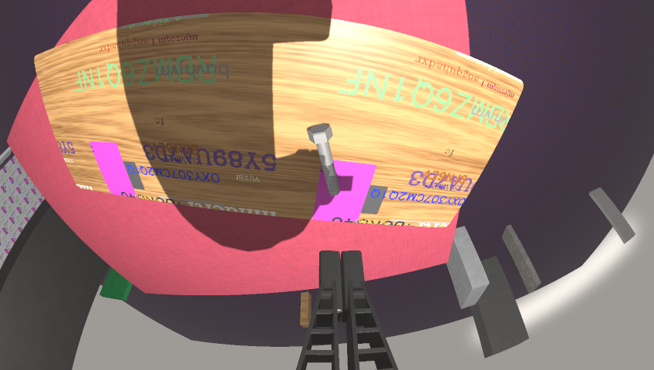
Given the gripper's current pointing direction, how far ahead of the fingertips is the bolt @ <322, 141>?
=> 4.6 inches
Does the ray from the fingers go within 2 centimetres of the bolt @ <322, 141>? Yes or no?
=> yes
